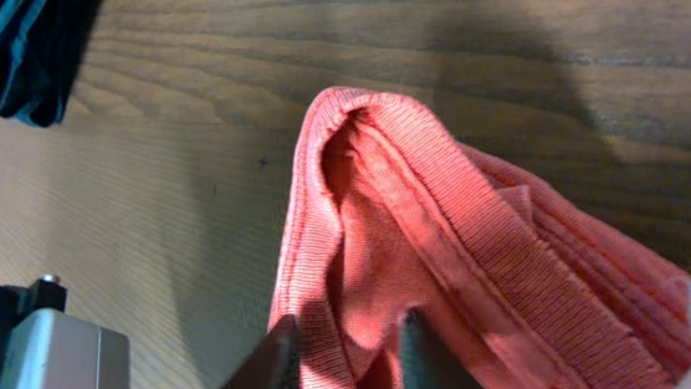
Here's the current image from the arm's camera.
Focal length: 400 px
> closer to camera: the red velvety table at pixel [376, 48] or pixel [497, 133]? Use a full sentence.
I don't see the red velvety table anywhere in the frame.
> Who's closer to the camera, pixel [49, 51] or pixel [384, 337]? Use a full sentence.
For pixel [49, 51] versus pixel [384, 337], closer to the camera is pixel [384, 337].
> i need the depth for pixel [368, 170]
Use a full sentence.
Pixel [368, 170] is at a depth of 9.7 centimetres.
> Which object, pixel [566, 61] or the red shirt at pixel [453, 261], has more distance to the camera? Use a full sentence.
For pixel [566, 61] versus the red shirt at pixel [453, 261], the deeper object is pixel [566, 61].
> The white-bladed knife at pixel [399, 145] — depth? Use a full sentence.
I can't tell, because I don't see any white-bladed knife.
